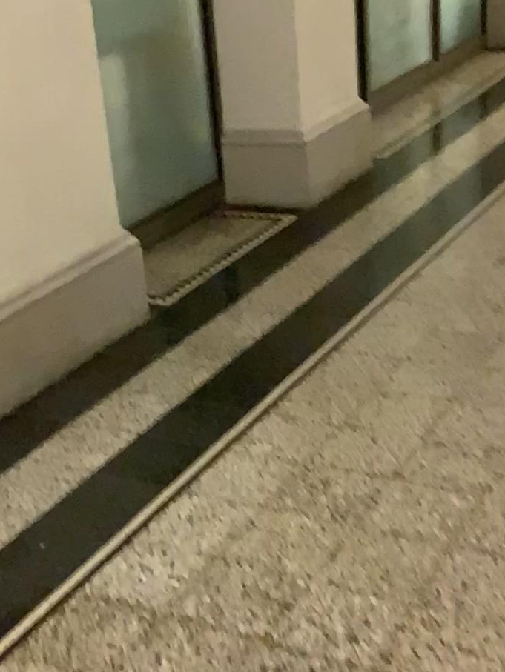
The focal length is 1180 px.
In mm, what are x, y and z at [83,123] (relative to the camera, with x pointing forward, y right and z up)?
(3267, -468, 588)

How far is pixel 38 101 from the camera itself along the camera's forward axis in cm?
308

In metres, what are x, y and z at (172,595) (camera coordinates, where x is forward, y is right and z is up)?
(2.16, -0.15, -0.48)

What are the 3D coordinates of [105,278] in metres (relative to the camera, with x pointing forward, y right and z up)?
(3.36, -0.42, 0.16)

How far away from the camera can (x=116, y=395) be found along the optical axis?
2.98m

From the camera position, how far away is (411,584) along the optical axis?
215 cm

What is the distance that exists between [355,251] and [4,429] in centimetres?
142

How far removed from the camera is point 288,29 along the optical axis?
4.42 metres

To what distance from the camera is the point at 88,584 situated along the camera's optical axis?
221 centimetres

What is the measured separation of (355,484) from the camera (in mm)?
2485

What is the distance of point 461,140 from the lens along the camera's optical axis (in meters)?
4.98

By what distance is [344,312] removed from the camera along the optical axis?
335cm

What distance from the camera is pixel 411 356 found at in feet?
9.97
